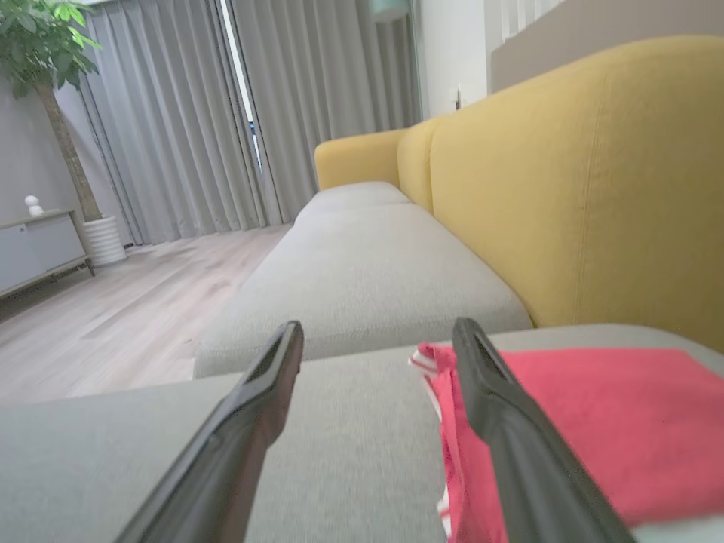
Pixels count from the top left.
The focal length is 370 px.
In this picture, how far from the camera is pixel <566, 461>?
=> about 0.060 m
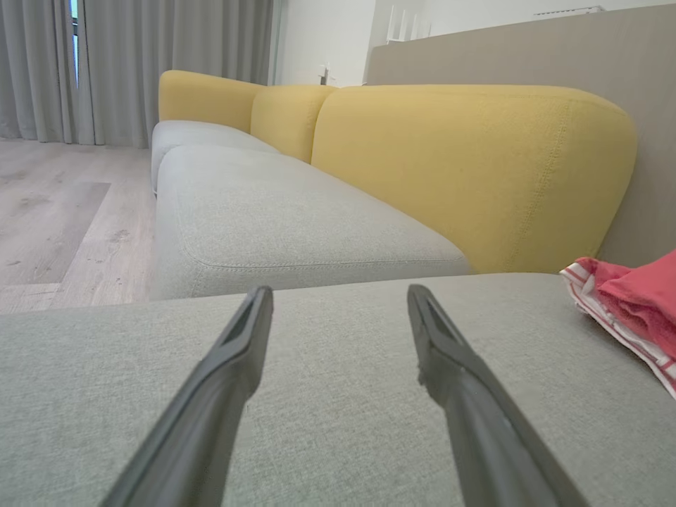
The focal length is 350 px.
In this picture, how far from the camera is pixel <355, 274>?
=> about 0.547 m
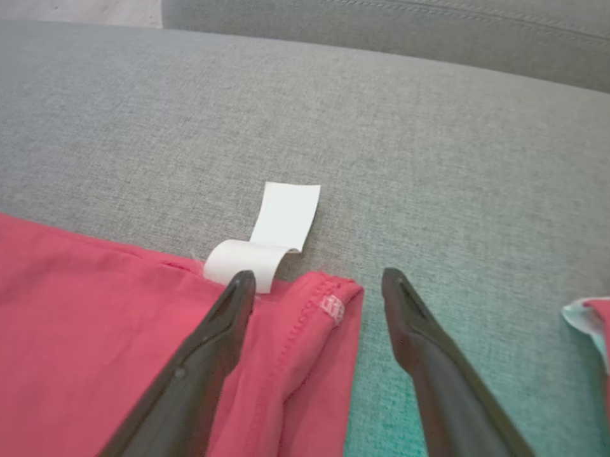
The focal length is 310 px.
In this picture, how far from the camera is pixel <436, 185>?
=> about 0.144 m
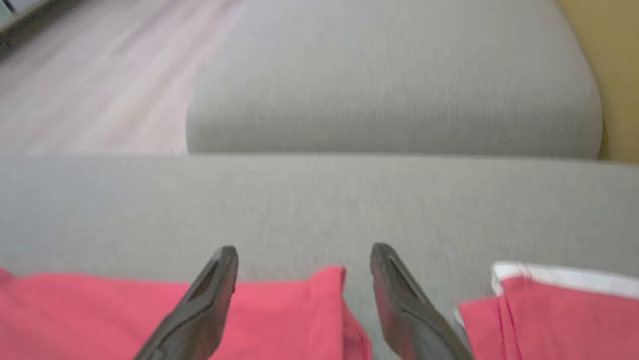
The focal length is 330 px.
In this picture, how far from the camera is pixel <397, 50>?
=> about 0.463 m
